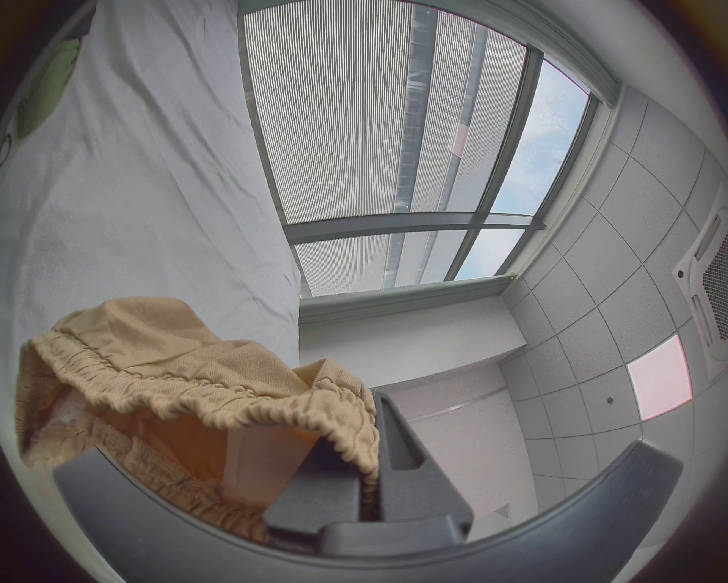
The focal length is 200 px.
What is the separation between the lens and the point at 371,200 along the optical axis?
134.9 centimetres

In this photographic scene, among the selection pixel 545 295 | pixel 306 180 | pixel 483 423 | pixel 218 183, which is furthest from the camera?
pixel 483 423

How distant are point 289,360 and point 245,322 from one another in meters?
0.494

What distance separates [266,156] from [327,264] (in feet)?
3.067

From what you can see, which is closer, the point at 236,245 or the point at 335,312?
the point at 236,245

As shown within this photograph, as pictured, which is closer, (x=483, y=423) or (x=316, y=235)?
(x=316, y=235)

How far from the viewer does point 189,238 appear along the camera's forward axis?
1.148 feet

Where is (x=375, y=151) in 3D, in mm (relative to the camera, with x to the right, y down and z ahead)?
(73, -862, 1057)

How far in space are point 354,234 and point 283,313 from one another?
0.753 m

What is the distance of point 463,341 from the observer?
2.137m

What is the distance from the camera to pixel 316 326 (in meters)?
2.156

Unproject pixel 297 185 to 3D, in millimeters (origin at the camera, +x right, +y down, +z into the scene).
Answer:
(-431, -689, 1142)

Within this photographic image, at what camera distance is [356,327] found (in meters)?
2.193

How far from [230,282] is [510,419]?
11.754 feet

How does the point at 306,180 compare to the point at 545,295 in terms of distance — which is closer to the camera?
the point at 306,180

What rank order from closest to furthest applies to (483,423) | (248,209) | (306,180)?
(248,209) < (306,180) < (483,423)

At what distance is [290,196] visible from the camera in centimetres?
119.8

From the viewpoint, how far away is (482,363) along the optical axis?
2.149 metres

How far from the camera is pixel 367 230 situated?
1400 millimetres

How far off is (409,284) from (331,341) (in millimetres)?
1042

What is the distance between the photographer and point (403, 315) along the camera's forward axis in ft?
7.554

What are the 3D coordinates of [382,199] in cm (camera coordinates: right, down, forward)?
(14.0, -67.6, 135.6)

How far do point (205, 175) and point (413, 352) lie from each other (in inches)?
85.03
